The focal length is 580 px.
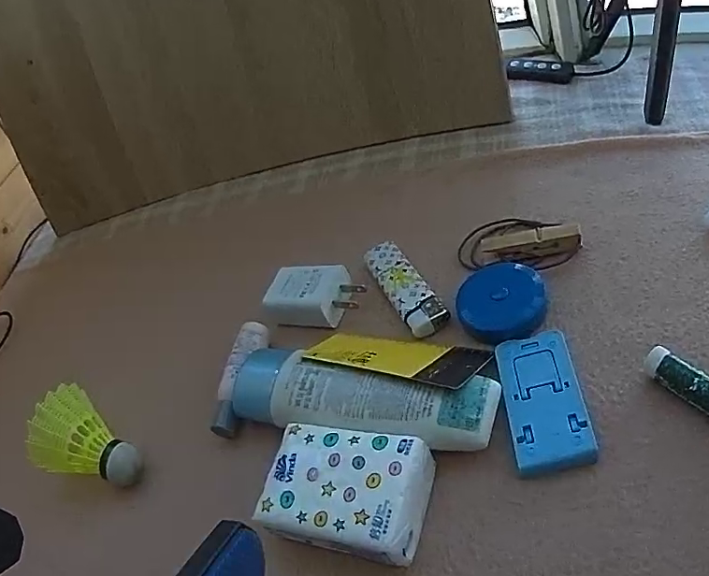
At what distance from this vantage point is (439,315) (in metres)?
0.315

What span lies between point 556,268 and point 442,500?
0.493 feet

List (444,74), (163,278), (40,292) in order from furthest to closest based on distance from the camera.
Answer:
(40,292) > (163,278) > (444,74)

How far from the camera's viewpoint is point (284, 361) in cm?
30.8

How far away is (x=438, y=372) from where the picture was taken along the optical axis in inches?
10.73

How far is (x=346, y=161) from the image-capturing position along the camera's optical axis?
1.623 feet

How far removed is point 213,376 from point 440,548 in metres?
0.196

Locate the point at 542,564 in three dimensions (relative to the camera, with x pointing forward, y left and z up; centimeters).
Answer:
(20.9, -7.4, -11.4)

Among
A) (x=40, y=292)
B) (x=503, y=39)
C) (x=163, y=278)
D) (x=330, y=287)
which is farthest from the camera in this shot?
(x=40, y=292)

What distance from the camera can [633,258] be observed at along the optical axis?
0.301 m

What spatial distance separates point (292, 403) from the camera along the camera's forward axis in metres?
0.290

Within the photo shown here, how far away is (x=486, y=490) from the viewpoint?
243 mm

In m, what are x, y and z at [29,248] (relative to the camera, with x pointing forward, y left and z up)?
(0.698, 0.449, 0.066)

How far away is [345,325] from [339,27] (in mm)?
250

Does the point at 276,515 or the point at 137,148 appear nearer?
the point at 276,515

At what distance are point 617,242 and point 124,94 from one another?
47.3 cm

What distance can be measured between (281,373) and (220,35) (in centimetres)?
32.4

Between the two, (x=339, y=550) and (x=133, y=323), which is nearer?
(x=339, y=550)

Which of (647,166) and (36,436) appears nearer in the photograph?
(36,436)

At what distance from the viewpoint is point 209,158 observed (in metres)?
0.545

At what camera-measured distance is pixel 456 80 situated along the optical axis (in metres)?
0.439

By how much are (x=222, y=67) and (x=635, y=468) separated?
1.488 ft

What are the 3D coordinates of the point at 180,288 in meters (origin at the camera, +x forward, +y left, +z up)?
(0.457, 0.142, 0.002)
